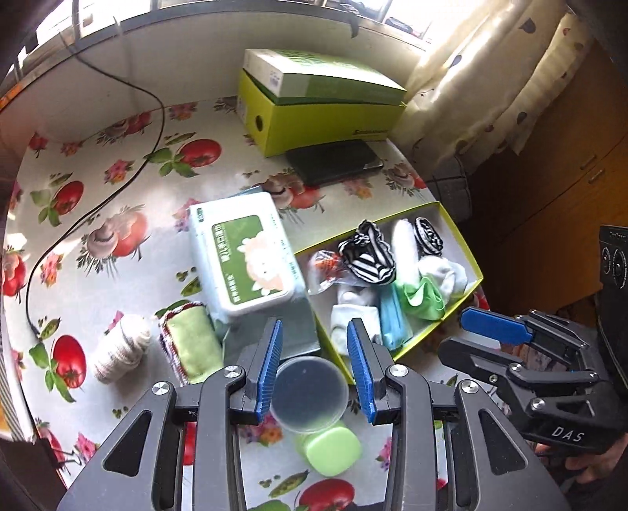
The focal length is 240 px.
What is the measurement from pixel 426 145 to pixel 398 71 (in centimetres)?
19.1

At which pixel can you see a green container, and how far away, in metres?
(334,449), 0.164 metres

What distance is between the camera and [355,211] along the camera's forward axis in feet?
1.127

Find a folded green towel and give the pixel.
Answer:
(192, 342)

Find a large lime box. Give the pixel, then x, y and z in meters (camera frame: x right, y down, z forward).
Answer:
[322,102], at (0.014, -0.224, 0.283)

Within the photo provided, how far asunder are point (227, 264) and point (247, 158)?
21.1 cm

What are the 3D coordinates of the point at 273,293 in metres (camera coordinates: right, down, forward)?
(-0.032, 0.025, 0.198)

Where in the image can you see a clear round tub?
(309,393)

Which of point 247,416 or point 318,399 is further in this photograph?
point 318,399

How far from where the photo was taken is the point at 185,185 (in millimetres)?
288

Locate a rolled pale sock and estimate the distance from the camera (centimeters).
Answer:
(121,347), 16.2 centimeters

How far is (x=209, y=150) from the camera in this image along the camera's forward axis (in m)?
0.321

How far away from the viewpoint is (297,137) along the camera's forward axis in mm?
331

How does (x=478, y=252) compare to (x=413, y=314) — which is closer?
(x=413, y=314)

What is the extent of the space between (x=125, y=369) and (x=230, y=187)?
0.259 meters

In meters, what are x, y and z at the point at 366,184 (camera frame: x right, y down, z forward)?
(0.088, -0.129, 0.373)

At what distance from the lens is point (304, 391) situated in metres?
0.183

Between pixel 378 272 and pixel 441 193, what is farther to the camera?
pixel 441 193

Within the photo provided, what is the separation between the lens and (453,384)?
278mm

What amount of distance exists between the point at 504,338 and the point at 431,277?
15.5cm

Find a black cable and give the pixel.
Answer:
[119,190]

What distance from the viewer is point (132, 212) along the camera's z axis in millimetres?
252

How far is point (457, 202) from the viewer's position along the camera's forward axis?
686 mm
